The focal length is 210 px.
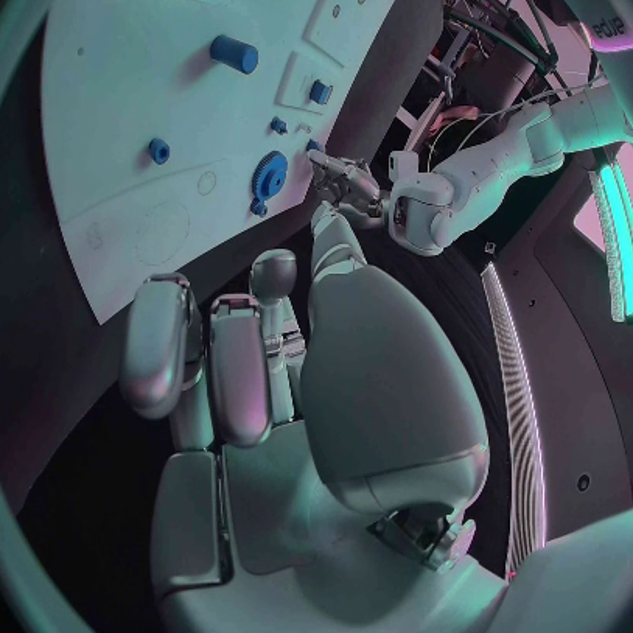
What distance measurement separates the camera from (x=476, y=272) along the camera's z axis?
229.2 centimetres

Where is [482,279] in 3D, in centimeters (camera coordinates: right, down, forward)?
(230.9, -37.6, 233.4)

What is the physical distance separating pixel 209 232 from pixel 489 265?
3430 mm

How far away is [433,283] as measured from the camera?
163.8cm

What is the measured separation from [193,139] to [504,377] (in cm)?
214.6

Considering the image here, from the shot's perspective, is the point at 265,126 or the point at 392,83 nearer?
the point at 265,126

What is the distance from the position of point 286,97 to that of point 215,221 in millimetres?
146

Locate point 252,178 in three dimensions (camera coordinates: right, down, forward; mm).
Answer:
(-84, -142, 241)

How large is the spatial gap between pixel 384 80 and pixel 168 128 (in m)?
0.459

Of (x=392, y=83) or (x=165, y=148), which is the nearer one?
(x=165, y=148)

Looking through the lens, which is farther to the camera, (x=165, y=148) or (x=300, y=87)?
(x=300, y=87)

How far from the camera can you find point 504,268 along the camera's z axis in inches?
81.27

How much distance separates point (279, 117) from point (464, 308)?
2062mm

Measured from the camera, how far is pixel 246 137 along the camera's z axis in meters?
0.187

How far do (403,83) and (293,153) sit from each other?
0.452m

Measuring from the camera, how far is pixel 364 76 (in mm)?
271

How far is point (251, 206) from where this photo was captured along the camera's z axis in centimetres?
27.6

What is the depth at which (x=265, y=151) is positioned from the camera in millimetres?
227

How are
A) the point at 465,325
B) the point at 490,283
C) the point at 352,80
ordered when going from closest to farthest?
the point at 352,80 → the point at 465,325 → the point at 490,283

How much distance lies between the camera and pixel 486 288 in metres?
2.179

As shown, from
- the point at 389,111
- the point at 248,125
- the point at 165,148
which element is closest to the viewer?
the point at 165,148

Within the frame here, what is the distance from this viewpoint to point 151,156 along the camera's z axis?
10.1 cm

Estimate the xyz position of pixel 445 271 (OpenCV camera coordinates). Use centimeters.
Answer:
(130.6, -34.9, 185.7)
